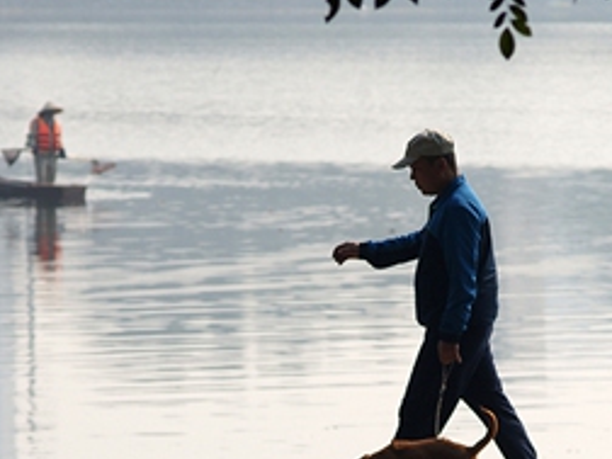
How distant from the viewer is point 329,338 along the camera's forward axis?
35.8 metres

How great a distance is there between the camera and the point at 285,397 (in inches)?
1188

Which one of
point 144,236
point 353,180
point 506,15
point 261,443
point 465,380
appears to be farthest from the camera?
point 353,180

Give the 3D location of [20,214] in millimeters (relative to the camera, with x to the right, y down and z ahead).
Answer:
(-3679, -188, 60672)

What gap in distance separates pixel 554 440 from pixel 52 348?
9026 millimetres

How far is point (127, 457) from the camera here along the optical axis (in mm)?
26315

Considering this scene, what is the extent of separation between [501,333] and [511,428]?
16.5 m

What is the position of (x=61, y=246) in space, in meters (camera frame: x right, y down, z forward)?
(-2.71, 0.19, 52.17)

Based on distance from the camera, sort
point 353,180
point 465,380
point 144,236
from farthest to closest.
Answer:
point 353,180 → point 144,236 → point 465,380

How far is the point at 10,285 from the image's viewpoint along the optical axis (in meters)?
44.5

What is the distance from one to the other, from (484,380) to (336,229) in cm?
3729

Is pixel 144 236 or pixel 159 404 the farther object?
pixel 144 236

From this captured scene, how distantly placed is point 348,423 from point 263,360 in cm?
513

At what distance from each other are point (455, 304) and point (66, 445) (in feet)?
27.8

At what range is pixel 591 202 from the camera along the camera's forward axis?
6535cm

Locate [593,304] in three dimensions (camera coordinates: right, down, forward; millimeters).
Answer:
(2496, 653, 40659)

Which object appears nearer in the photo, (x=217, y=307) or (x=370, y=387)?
(x=370, y=387)

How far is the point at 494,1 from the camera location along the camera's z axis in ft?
35.2

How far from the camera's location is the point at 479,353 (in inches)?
773

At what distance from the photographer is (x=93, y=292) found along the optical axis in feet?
141

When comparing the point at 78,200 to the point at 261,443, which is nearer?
the point at 261,443

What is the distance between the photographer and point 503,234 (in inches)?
2175

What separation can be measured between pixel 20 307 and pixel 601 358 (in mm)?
8644
